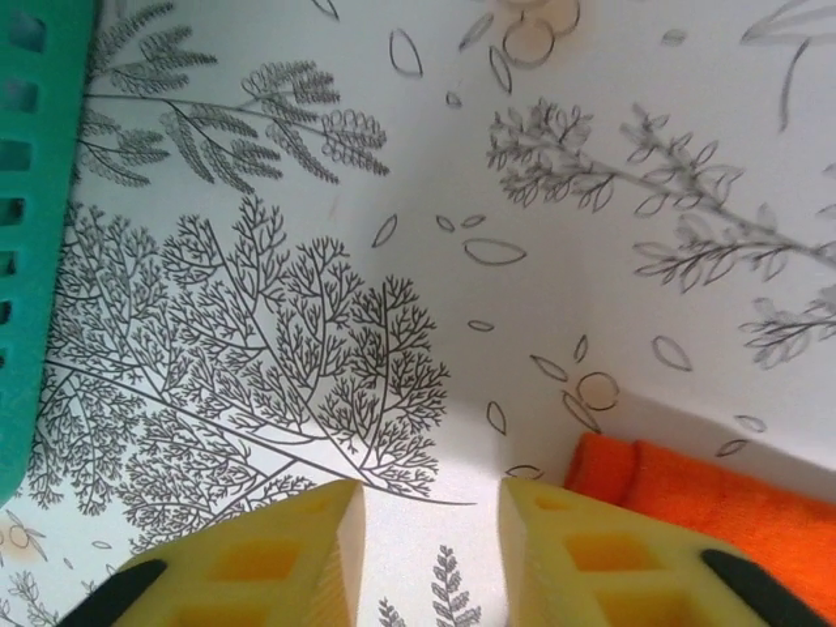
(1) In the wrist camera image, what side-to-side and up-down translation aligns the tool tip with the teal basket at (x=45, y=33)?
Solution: 73 mm left, 78 mm up
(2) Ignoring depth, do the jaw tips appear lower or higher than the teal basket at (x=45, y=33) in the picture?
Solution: lower
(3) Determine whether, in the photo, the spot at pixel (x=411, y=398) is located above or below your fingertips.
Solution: above
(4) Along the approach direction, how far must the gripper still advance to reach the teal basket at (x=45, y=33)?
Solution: 40 mm
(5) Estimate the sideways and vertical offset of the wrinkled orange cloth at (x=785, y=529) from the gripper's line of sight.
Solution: 61 mm right, 0 mm down
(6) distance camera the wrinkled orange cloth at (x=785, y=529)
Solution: 88 mm
